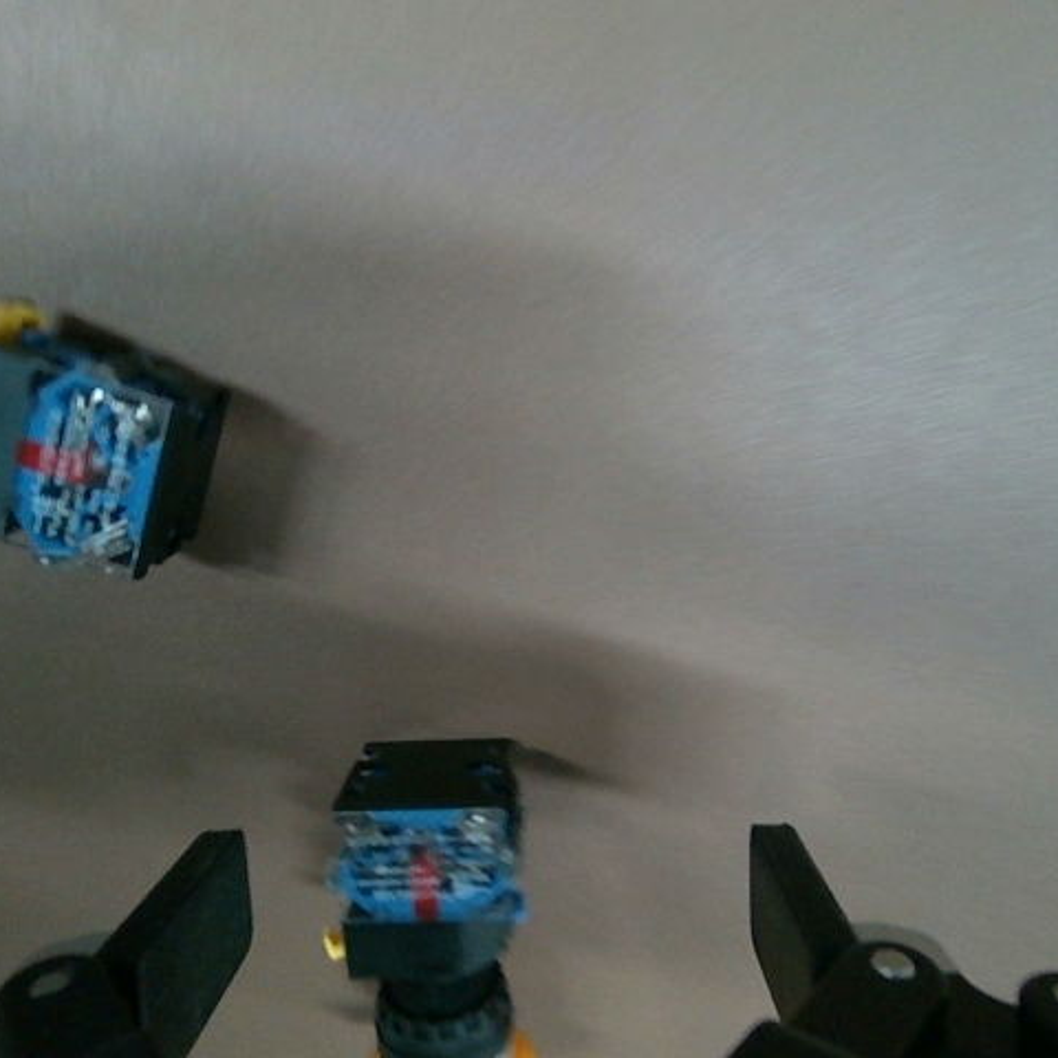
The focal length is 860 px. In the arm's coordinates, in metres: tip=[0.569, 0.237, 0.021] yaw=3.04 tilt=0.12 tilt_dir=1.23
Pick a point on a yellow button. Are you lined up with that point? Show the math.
Yellow button: pixel (424, 889)
Spot straight below the gripper: (499, 843)
Gap right in the picture ≈ -0.013 m
Gap up in the picture ≈ -0.006 m
Picture right, in the arm's axes = (cos(yaw), sin(yaw)) = (cos(3.04), sin(3.04)) = (-0.995, 0.101)
Picture up, in the arm's axes = (-sin(yaw), cos(yaw)) = (-0.101, -0.995)
Move = gap right · picture right + gap up · picture up = -0.013 · (-0.995, 0.101) + (-0.006) · (-0.101, -0.995) = (0.014, 0.005) m
New position = tip + move = (0.569, 0.237) + (0.014, 0.005) = (0.583, 0.242) m
Distance to move = √(0.014² + 0.005²) = 0.015 m
Lined up (within 0.02 m)? 0.015 < 0.02, so yes
